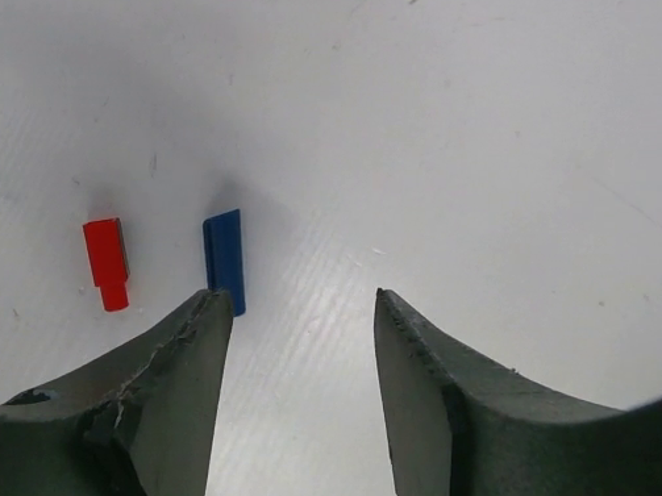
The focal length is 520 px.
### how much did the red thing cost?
can't tell from a photo

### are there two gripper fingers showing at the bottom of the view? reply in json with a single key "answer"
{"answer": "yes"}

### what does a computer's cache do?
it keeps recently or often used data close at hand so it can be fetched faster.

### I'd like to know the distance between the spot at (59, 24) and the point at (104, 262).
Roughly 8.6 cm.

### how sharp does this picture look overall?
a bit soft and grainy

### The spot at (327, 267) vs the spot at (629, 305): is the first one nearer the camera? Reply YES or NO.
YES.

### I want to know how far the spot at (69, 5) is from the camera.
Roughly 17.4 cm.

